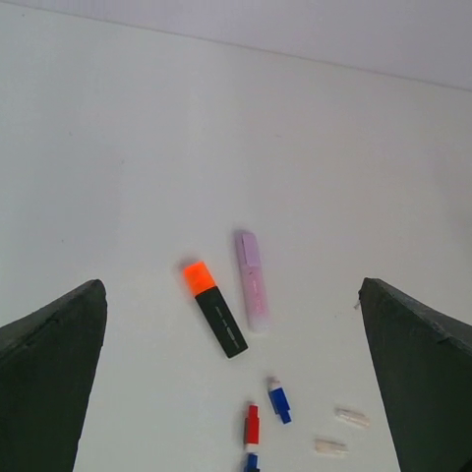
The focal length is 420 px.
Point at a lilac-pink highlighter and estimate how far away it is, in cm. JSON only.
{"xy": [245, 238], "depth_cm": 49.5}
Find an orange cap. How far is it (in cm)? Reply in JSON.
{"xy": [196, 272], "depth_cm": 45.2}
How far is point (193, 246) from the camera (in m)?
0.485
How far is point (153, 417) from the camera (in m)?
0.391
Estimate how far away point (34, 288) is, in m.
0.416
